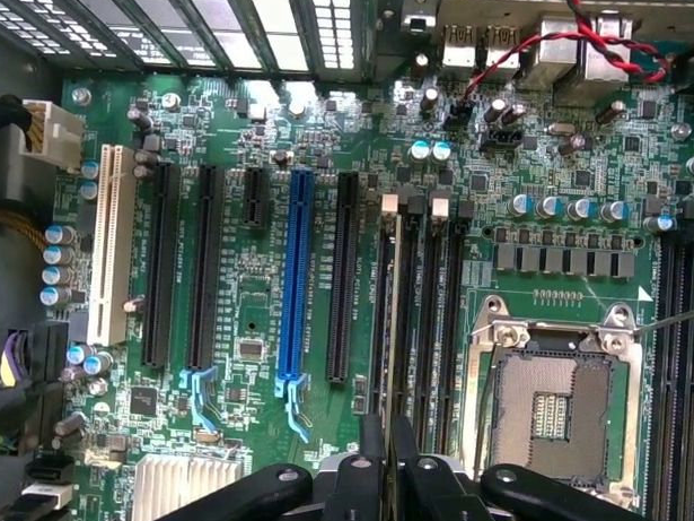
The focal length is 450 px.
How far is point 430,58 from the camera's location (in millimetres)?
196

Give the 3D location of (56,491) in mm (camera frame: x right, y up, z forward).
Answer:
(-129, -102, 196)

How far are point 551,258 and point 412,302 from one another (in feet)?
0.206

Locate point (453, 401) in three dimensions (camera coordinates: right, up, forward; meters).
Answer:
(0.047, -0.062, 0.195)

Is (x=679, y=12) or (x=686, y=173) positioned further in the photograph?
(x=686, y=173)

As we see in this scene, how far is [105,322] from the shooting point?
7.40 inches

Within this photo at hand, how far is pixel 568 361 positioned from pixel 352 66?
158 mm

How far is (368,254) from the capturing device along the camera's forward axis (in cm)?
19.9

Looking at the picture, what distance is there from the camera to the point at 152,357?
19.3 cm

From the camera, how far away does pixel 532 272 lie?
19.6 cm

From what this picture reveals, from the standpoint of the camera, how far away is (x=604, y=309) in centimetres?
19.4

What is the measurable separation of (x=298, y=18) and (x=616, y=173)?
15.0 centimetres

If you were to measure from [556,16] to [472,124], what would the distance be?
2.00 inches

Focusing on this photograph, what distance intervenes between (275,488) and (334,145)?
0.149 meters

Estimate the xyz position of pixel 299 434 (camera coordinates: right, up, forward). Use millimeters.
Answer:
(-20, -72, 183)

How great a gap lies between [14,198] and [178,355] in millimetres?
98

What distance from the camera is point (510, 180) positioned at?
0.198 metres

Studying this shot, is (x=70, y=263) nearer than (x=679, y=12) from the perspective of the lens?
No

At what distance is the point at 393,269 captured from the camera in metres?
0.197

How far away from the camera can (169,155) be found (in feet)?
0.668
